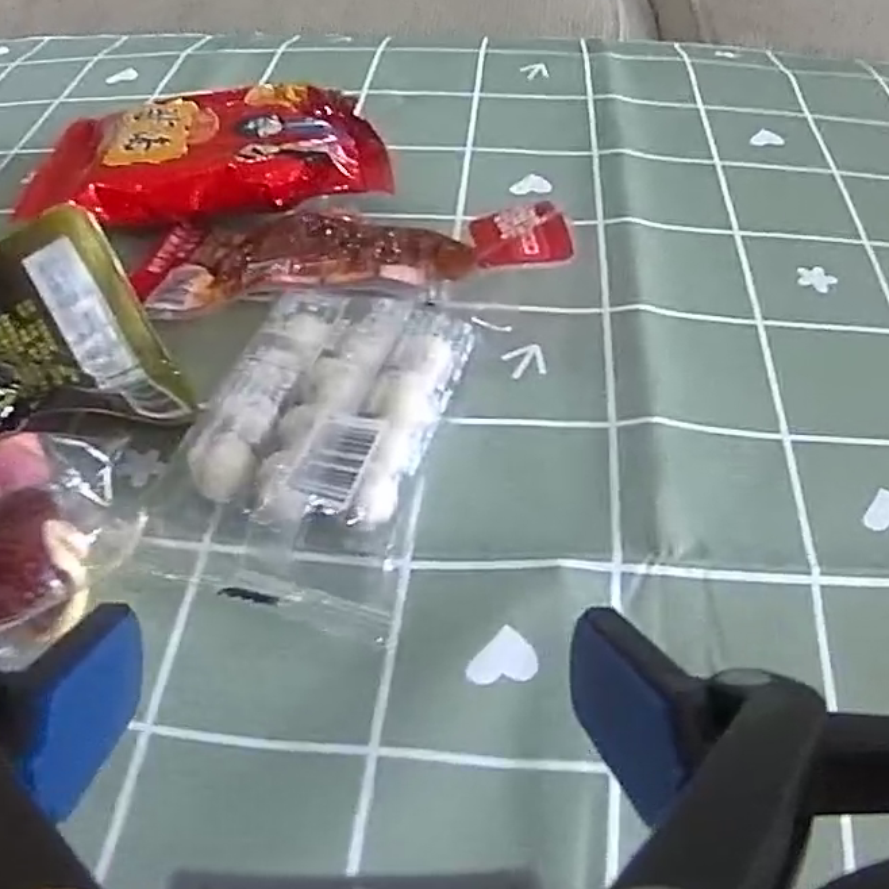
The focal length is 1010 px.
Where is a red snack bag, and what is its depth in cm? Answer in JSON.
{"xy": [257, 147], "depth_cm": 32.8}
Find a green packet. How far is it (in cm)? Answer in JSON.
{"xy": [39, 337], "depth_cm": 27.4}
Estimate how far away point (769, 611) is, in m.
0.207
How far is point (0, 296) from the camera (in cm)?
27.1
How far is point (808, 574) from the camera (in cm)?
21.4
